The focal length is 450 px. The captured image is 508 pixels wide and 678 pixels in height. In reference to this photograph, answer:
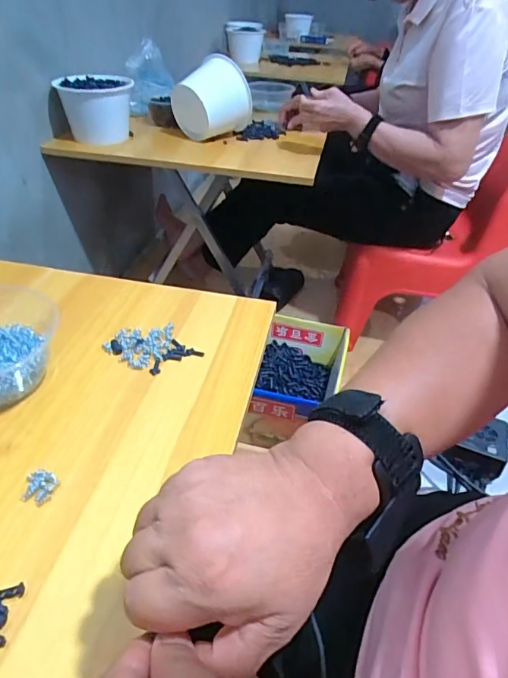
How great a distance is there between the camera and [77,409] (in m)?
0.408

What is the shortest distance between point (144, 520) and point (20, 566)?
13.5 centimetres

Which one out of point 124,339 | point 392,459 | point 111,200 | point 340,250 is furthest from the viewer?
point 340,250

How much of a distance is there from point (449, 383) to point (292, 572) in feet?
0.464

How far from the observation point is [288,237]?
5.090 ft

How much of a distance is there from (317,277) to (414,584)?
125.6 cm

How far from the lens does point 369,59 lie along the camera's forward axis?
5.960 feet

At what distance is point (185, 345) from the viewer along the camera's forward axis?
47.7 cm

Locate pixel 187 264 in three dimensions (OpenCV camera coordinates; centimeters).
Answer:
(-21.0, -23.7, 142.5)

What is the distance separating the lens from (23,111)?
858 mm

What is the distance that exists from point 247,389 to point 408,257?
0.771 metres

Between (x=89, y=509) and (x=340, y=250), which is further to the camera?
(x=340, y=250)

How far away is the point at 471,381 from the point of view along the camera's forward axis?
0.899ft

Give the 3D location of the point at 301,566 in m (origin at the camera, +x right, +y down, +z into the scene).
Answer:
(0.022, 0.105, 0.212)

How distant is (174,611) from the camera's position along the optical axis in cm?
19.4

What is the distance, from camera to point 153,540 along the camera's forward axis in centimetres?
21.2

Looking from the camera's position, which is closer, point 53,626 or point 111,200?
point 53,626

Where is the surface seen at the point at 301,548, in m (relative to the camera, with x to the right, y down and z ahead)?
(0.022, 0.099, 0.216)

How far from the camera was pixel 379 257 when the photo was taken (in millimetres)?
1063

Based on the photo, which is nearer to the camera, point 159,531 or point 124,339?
point 159,531

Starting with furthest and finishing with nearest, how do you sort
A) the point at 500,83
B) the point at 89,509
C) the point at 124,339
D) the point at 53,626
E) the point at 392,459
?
1. the point at 500,83
2. the point at 124,339
3. the point at 89,509
4. the point at 53,626
5. the point at 392,459

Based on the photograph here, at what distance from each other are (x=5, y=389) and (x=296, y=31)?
8.018ft

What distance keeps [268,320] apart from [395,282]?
665 mm
